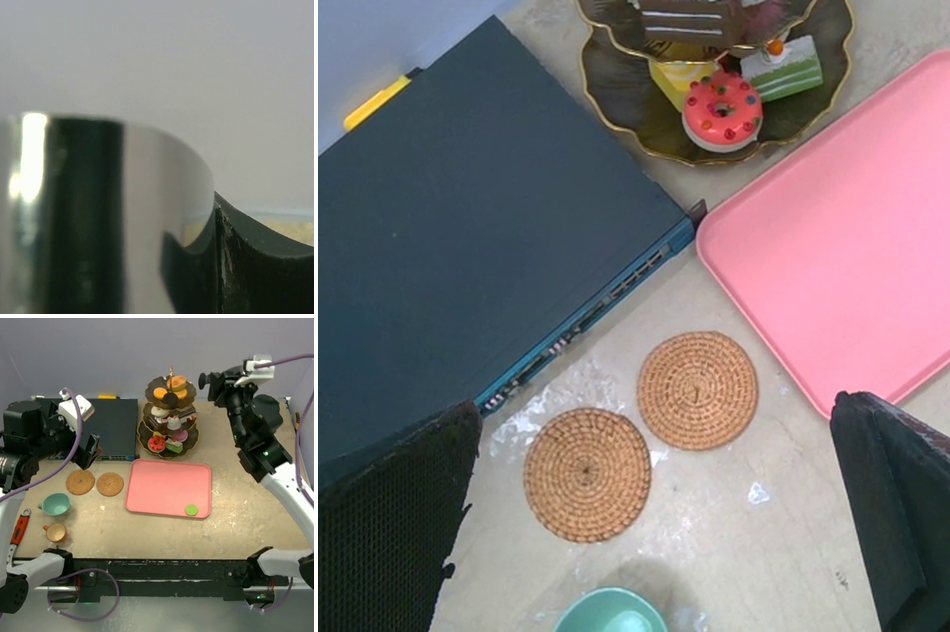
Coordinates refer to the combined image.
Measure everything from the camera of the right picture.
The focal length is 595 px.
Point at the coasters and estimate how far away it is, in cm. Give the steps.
Pixel: (697, 390)
Opposite edges: (637, 391), (757, 391)
Apparent size = 757 - 637 = 120 px
Physical size ≈ 10.0 cm
Depth = focal length * physical size / apparent size = 595 * 10.0 / 120 = 49.6 cm
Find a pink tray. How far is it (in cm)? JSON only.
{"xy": [875, 248], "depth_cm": 50.2}
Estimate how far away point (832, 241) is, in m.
0.508
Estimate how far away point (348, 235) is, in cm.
52.2
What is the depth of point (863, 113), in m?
0.529
